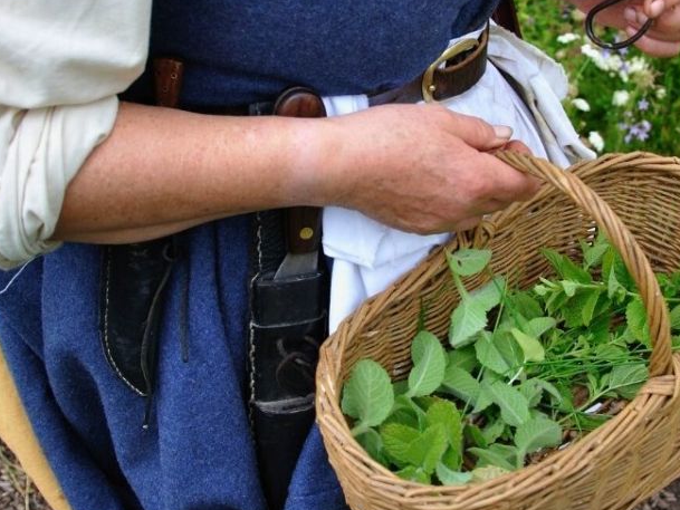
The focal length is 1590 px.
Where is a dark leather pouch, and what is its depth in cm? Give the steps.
Location: (134, 306)
Endpoints: (130, 388), (140, 242)
Size in the image = √((140 − 130)² + (388 − 242)²) = 146 px
Physical size ≈ 9.8 cm
Distance = focal length × physical size / size in the image = 1590 × 9.8 / 146 = 106.7 cm
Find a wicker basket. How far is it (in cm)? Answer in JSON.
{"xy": [605, 451], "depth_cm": 92.9}
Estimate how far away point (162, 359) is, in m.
1.082
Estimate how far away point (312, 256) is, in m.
1.059
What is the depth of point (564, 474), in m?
0.917
